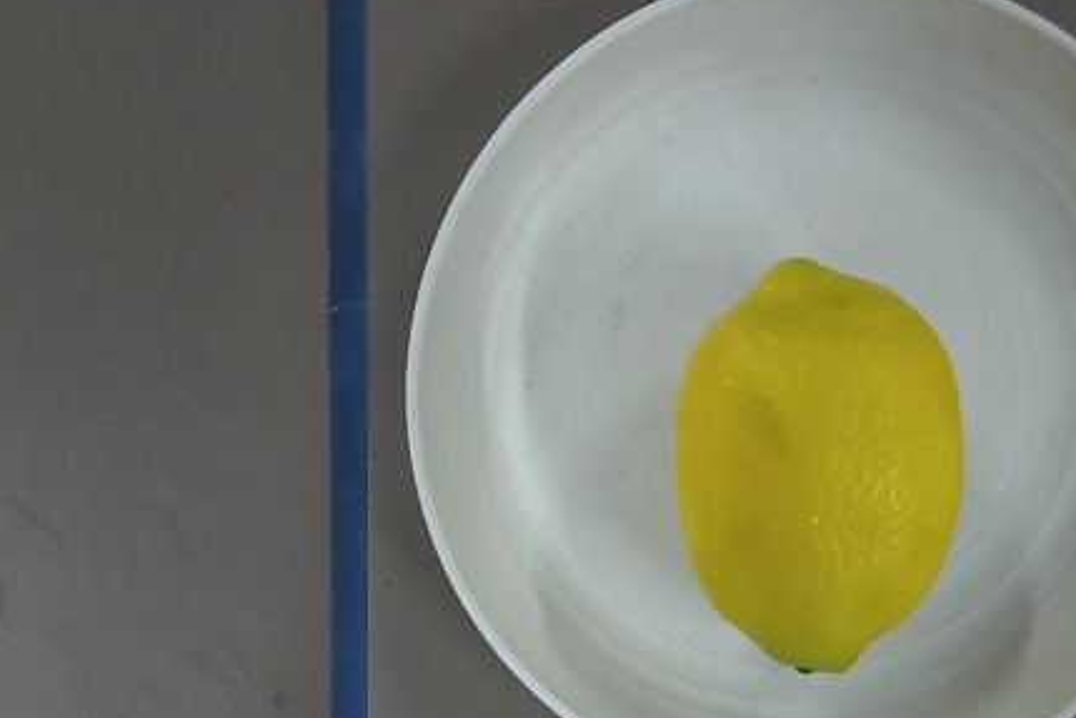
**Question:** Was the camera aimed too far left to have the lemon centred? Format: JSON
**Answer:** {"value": "yes"}

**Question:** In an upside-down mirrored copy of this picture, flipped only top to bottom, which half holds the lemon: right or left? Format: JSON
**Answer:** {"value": "right"}

